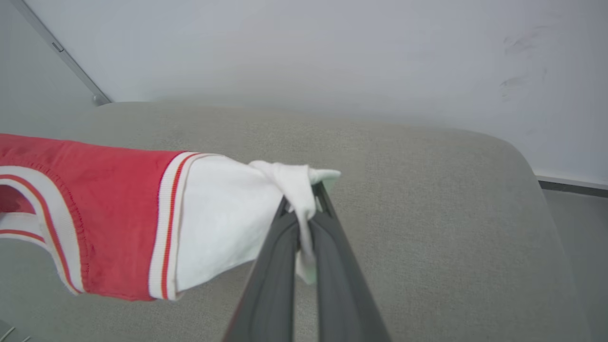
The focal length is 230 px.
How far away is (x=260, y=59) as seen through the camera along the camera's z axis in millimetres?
627

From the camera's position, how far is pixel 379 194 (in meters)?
0.368

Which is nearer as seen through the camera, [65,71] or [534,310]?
[534,310]

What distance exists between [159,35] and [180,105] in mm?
239

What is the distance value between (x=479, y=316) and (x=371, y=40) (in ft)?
1.754

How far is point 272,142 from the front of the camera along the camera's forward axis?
46.6cm

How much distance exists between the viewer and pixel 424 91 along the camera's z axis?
0.575 metres

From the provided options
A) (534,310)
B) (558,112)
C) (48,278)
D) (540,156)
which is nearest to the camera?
(534,310)

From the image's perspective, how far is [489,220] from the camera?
1.090 ft

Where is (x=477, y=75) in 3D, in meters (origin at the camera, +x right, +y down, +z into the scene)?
(0.400, -0.212, 0.514)

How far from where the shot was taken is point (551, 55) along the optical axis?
441 mm

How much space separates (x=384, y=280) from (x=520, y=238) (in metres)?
0.211

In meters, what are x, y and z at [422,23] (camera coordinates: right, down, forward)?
(0.250, -0.300, 0.468)

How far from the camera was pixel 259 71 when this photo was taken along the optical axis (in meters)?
0.656

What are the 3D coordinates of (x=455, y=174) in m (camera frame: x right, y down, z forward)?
(0.258, 0.009, 0.385)

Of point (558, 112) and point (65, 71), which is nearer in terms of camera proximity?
point (558, 112)

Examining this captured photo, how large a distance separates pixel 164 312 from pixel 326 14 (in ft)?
2.028

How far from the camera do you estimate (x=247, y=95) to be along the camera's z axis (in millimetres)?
737

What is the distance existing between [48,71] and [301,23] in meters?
0.922

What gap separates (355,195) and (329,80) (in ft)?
1.239

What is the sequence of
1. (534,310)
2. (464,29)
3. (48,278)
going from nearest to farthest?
(534,310) → (48,278) → (464,29)

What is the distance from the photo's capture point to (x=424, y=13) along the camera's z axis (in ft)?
1.491
